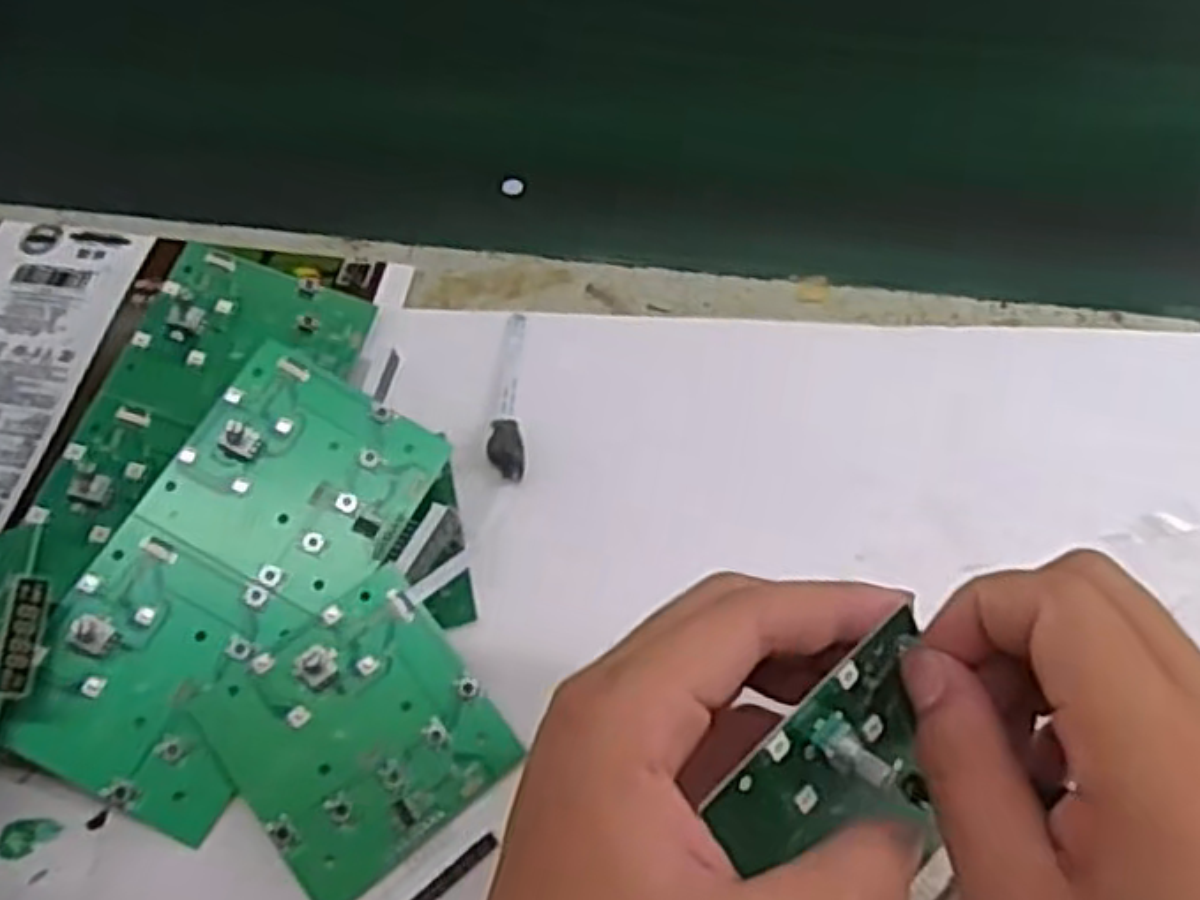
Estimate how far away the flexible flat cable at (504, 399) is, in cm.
44.3
